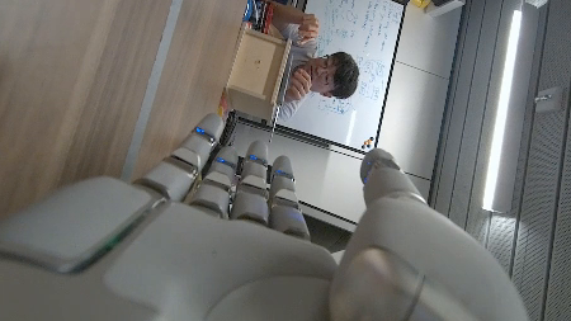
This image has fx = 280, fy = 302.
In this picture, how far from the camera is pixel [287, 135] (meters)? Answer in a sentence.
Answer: In this image, the depth of pixel [287, 135] is roughly 2.078 meters.
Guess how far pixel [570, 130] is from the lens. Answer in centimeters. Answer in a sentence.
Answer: Measured from the camera, pixel [570, 130] is 129.4 centimeters away.
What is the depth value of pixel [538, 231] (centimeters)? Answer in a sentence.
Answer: The range from the camera to pixel [538, 231] is 134.8 centimeters.
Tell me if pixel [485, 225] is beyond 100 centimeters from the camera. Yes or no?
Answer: Yes
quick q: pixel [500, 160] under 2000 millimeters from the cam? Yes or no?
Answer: Yes
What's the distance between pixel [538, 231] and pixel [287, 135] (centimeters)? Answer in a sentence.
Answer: The distance of pixel [538, 231] from pixel [287, 135] is about 156.1 centimeters.
